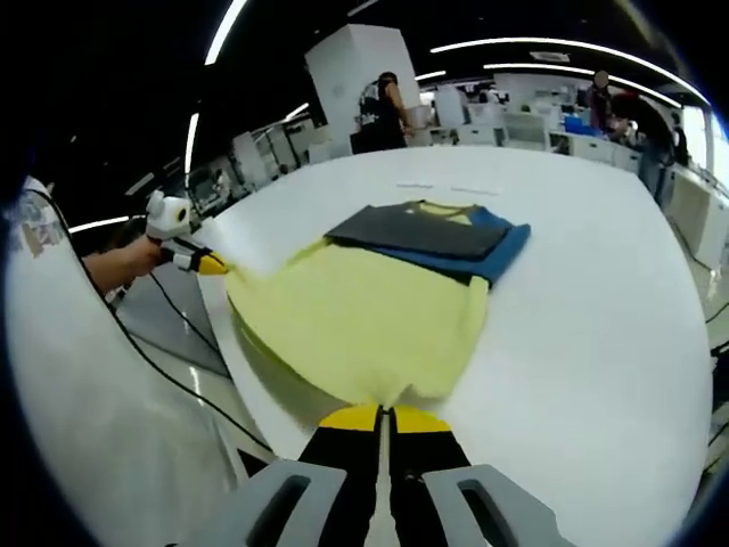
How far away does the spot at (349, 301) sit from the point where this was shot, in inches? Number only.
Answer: 11.3
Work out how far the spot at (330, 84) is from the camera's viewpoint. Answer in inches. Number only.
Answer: 99.8
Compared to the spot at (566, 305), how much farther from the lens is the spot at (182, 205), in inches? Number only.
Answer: 3.8
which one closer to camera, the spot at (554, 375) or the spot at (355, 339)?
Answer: spot at (554, 375)
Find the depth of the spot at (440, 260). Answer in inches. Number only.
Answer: 12.1
